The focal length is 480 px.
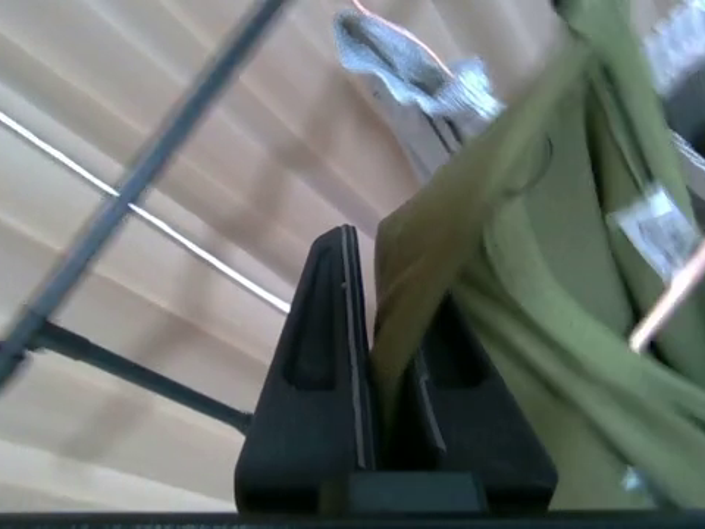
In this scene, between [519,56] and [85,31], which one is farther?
[519,56]

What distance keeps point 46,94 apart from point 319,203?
42.3 centimetres

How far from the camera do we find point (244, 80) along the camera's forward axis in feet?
2.27

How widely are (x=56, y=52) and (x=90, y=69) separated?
39 mm

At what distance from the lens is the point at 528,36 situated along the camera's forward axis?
1.02 meters

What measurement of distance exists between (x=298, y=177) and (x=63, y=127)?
13.52 inches

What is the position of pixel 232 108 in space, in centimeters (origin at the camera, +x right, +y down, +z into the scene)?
(-17.5, -22.8, 69.2)

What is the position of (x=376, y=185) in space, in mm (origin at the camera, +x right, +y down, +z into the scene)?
(44, -147, 903)

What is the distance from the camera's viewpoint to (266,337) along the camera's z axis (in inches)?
33.64

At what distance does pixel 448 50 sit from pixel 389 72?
465 mm

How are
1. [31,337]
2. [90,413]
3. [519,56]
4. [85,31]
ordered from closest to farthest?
[31,337], [85,31], [90,413], [519,56]

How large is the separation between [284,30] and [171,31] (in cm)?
16.5

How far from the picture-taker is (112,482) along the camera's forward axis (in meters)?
0.77

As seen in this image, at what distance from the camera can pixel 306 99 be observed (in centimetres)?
76.0

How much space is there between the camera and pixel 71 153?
596mm

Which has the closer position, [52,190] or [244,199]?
[52,190]

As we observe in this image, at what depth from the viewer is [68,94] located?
58.0cm

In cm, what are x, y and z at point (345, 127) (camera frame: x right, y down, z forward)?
(-1.2, -23.4, 82.0)

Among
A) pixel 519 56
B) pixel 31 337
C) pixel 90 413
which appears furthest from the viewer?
pixel 519 56

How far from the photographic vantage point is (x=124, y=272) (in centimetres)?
67.2

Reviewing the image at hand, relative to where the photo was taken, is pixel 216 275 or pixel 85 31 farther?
pixel 216 275

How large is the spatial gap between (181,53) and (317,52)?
0.22m

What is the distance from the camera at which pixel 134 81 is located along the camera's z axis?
0.61 meters
